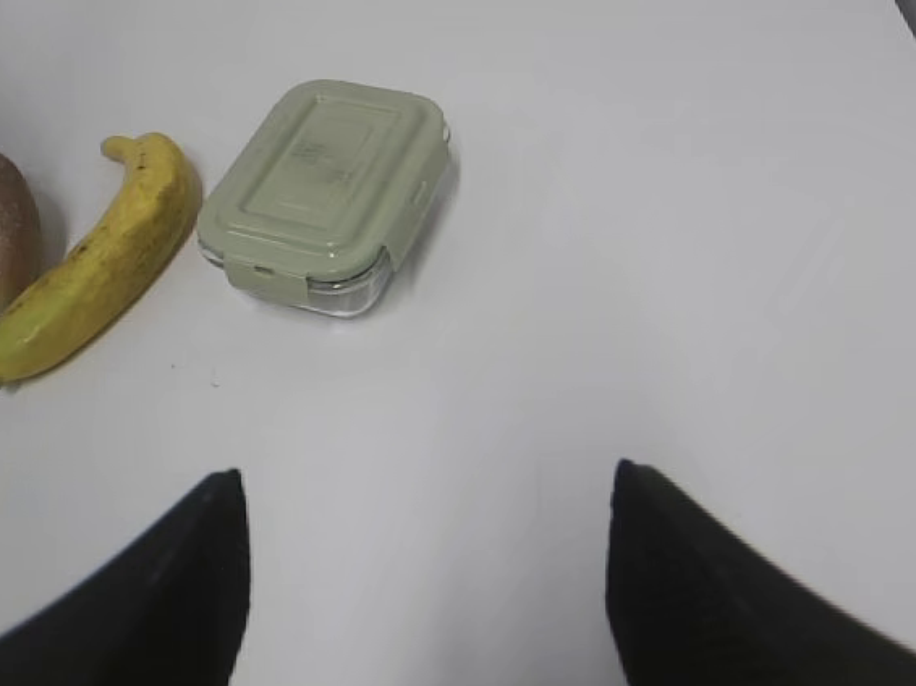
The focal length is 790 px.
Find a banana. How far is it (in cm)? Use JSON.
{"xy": [72, 303], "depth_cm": 38.7}
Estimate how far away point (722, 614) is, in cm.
8.1
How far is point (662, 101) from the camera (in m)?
0.497
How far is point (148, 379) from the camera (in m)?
0.407
